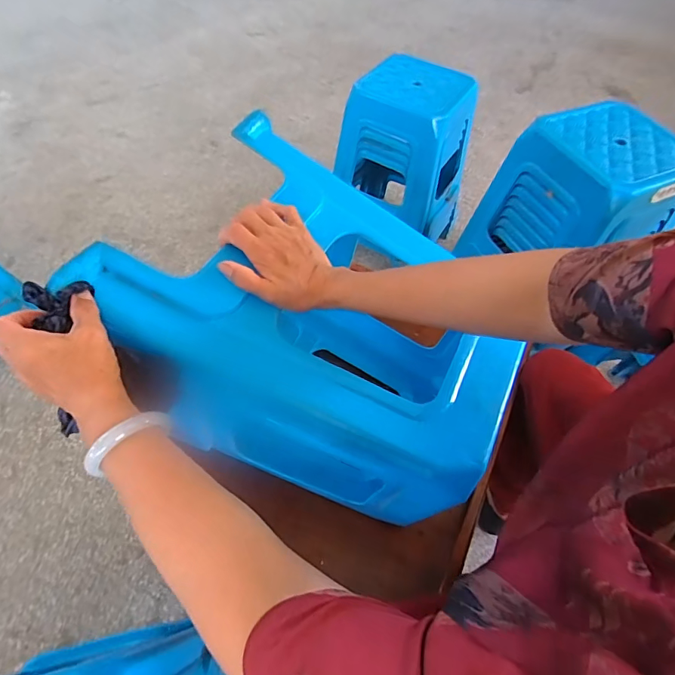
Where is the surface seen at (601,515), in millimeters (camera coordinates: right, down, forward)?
(200, 134, 322)

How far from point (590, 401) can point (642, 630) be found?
546 millimetres

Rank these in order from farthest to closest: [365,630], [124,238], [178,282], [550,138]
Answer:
[124,238] → [550,138] → [178,282] → [365,630]

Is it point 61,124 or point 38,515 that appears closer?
point 38,515

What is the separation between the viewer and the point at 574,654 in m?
0.181

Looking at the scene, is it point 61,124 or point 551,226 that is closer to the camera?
point 551,226

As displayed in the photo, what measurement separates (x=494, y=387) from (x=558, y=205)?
0.612 metres

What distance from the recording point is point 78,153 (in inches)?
70.80

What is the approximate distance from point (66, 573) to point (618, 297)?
1.198 meters

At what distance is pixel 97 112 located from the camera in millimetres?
1891

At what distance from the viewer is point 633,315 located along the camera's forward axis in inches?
11.83

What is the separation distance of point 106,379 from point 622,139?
3.413 ft

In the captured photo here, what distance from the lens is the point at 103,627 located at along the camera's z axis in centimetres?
90.7

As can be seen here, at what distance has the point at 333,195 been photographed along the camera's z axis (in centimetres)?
55.1

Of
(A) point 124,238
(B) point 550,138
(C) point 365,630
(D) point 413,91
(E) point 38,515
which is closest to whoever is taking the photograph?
(C) point 365,630

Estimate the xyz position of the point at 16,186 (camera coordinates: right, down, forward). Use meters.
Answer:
(-1.323, -0.624, 1.756)

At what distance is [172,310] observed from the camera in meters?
0.422

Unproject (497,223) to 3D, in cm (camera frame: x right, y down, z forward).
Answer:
(39.5, -28.3, 105.4)

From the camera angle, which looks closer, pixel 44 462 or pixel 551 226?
pixel 551 226

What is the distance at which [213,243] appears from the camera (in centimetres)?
155.0

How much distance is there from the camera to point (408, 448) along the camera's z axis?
0.420 meters

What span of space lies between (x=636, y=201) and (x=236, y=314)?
782 mm

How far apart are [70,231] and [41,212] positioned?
22.7cm
